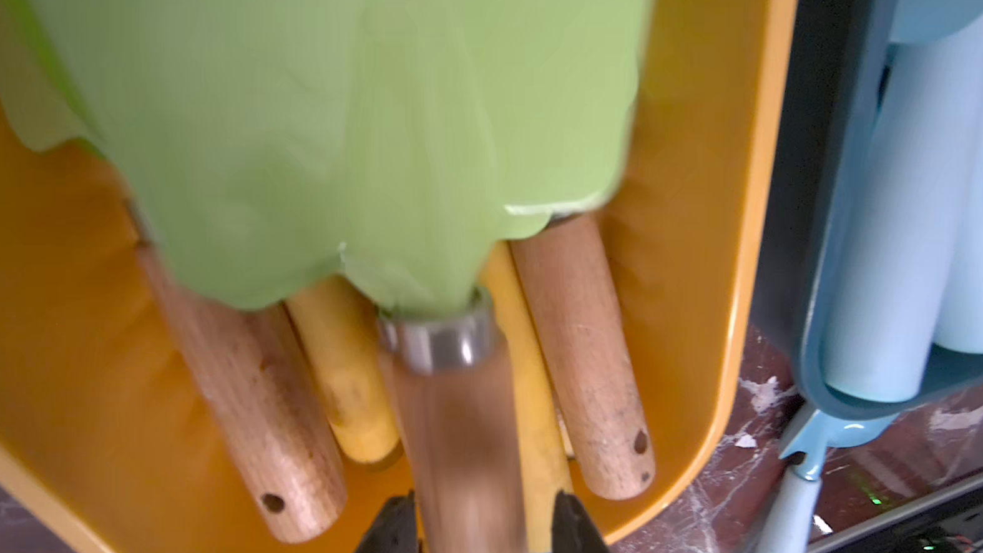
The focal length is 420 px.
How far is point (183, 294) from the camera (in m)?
0.09
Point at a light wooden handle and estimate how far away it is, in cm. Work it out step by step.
Location: (562, 257)
Opposite edges: (550, 373), (627, 350)
Apparent size = sqrt((627 - 550)^2 + (373 - 350)^2) = 80 px
Real size: about 2.2 cm
Depth = focal length * real size / apparent size = 420 * 2.2 / 80 = 11.6 cm
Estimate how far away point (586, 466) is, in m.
0.12
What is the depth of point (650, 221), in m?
0.12
